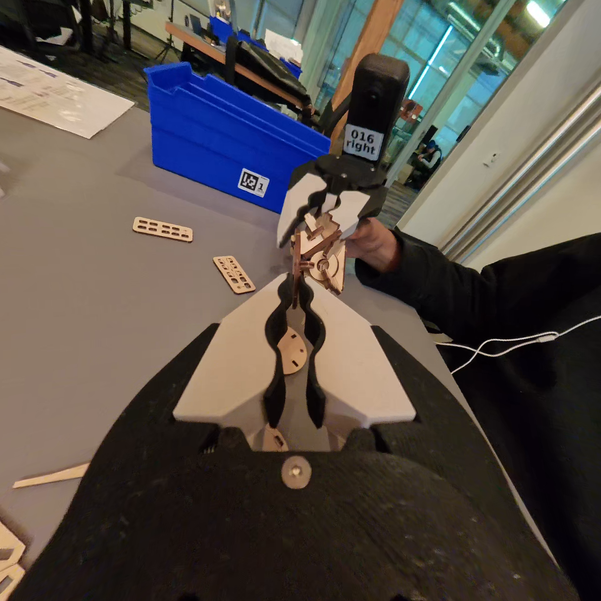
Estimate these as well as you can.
Report the depth value at point (527, 66). Around 213 cm
Can you tell me which is farther away, point (351, 173) or point (459, 192)? Point (459, 192)
What is the true 3D distance from point (351, 173) to point (477, 248)? Around 316 cm
